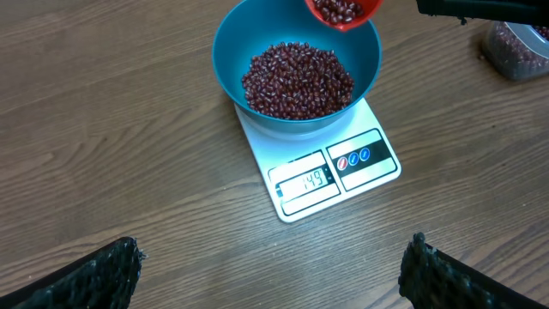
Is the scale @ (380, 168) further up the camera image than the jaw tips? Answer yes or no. Yes
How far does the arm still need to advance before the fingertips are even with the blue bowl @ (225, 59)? 242 millimetres
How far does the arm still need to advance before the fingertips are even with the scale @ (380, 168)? 210 millimetres
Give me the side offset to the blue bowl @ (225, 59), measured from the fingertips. Left: 54 millimetres
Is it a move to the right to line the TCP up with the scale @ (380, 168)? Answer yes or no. Yes
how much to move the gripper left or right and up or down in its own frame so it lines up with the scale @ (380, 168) Right: 120 millimetres, down: 82 millimetres
